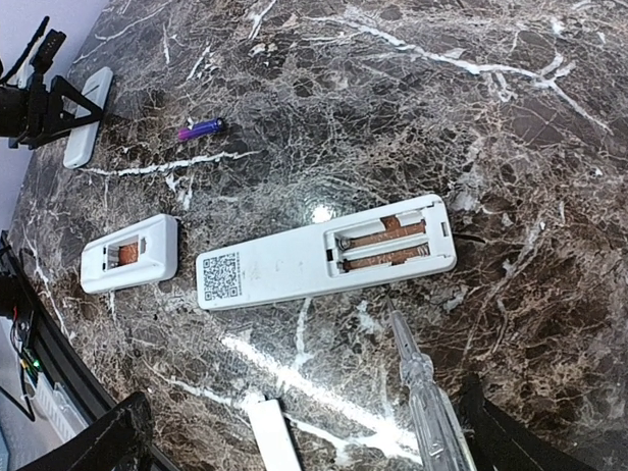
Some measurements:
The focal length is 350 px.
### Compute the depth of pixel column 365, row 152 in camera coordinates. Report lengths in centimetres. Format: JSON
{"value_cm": 19.8}

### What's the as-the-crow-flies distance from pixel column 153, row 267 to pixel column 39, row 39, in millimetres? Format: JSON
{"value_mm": 326}

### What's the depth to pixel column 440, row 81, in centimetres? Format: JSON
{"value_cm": 18.5}

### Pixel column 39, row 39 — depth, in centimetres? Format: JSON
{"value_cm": 27.2}

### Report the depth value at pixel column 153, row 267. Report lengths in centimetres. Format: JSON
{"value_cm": 23.1}

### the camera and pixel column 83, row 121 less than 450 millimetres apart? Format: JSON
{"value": true}

